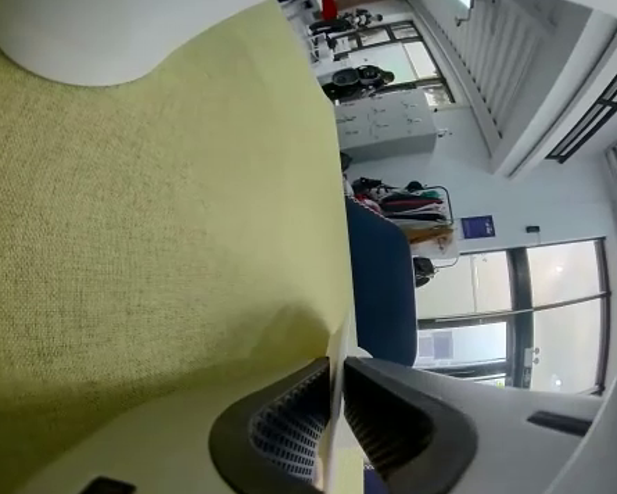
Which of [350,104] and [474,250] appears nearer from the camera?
[474,250]

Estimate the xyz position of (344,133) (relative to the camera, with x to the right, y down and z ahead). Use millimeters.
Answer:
(501, -1673, 2865)

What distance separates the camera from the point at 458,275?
100.98 inches

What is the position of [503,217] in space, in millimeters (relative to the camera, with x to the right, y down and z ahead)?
(2652, -450, 2162)

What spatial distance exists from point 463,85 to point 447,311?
378.3 cm

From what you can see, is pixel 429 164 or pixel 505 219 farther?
pixel 429 164

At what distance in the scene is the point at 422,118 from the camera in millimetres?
2424

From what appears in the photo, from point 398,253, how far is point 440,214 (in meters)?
2.37

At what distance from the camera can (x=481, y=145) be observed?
2.40m

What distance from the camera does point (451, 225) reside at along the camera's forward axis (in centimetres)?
220.4

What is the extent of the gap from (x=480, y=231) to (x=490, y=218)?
0.24 metres

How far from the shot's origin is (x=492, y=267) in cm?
236.2

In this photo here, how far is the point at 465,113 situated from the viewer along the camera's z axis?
8.365 feet

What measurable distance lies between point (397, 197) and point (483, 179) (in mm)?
1458

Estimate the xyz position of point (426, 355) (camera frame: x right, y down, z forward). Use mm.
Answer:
(1723, 1622, 2584)

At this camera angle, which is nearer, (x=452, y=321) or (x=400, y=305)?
(x=400, y=305)

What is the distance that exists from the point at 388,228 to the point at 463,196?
297.0 centimetres

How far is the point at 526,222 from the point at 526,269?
702 mm

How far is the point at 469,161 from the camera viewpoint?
2.46 meters

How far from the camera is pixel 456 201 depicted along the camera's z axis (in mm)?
2466

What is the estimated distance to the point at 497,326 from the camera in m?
2.22
